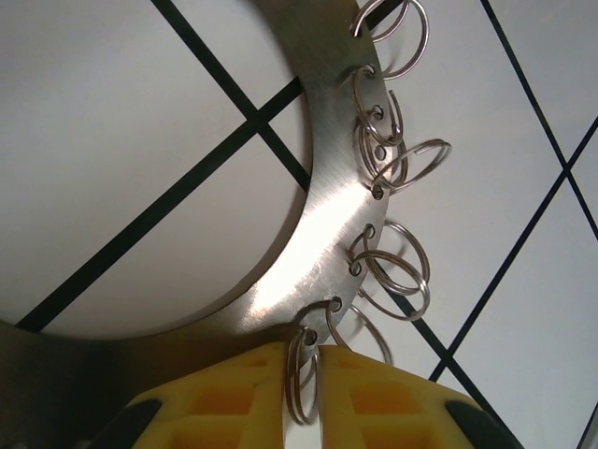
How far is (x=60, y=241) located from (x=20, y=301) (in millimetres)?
13

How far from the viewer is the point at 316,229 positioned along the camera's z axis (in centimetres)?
10.0

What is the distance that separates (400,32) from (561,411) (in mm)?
170

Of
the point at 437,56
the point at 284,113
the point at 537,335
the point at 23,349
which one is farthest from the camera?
the point at 537,335

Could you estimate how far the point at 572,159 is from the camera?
0.159 metres

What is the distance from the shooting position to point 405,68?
114 millimetres

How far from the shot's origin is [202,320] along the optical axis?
0.087 m

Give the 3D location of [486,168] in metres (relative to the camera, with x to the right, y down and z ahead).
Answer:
(0.069, -0.021, 0.133)

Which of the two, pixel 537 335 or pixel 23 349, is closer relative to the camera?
pixel 23 349

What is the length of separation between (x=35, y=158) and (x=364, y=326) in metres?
0.092

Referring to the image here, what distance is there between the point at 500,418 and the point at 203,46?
0.535 feet

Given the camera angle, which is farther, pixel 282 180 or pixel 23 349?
pixel 282 180

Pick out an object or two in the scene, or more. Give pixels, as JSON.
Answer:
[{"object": "keyring", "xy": [367, 253]}]

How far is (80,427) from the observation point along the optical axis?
0.075 m

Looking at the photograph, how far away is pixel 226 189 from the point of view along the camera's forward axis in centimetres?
9.0

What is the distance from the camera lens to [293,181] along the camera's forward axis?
0.323 feet

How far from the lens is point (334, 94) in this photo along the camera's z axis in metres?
0.102

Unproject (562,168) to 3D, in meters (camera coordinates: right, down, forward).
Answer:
(0.113, -0.025, 0.156)
